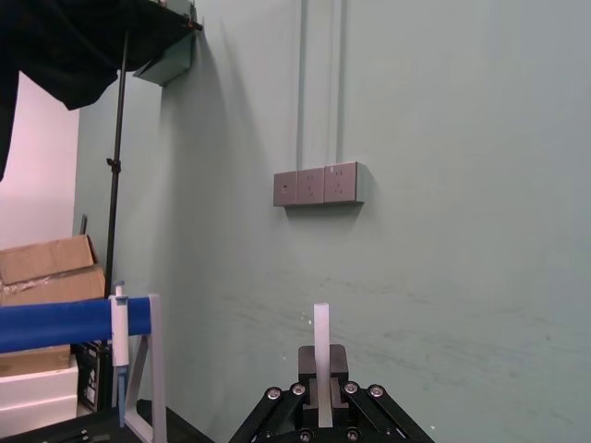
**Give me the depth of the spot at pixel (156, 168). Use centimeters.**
153.7cm

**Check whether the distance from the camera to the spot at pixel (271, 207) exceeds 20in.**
Yes

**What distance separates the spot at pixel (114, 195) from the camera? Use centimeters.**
112.9cm

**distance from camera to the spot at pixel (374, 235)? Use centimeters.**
78.4cm

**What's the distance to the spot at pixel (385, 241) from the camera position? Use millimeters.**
763mm

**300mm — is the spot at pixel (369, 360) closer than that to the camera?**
No

